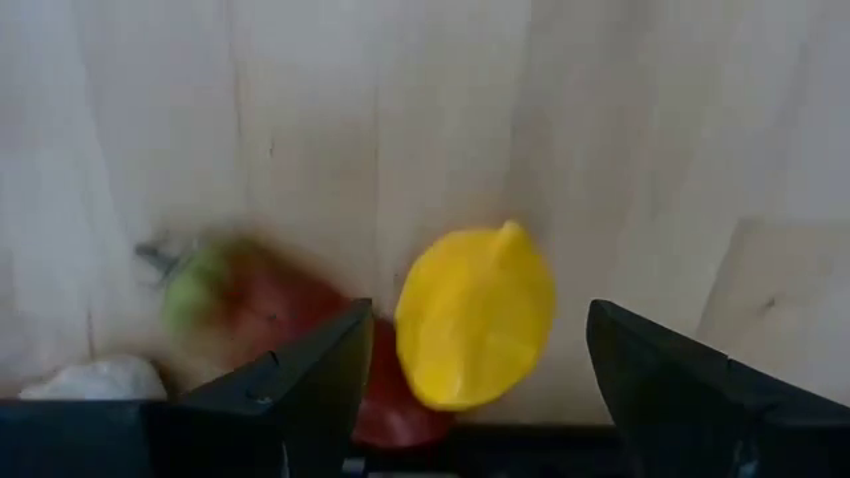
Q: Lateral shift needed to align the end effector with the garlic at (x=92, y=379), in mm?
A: Roughly 133mm left for the garlic at (x=92, y=379).
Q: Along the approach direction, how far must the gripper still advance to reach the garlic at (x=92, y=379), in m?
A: The garlic at (x=92, y=379): 0.032m.
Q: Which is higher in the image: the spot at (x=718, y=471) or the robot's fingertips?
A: In the image, the robot's fingertips appear higher than the spot at (x=718, y=471).
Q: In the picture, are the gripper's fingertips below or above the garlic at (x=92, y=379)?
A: The gripper's fingertips appear above the garlic at (x=92, y=379) in the picture.
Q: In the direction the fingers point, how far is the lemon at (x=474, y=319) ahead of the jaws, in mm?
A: Something like 16mm.
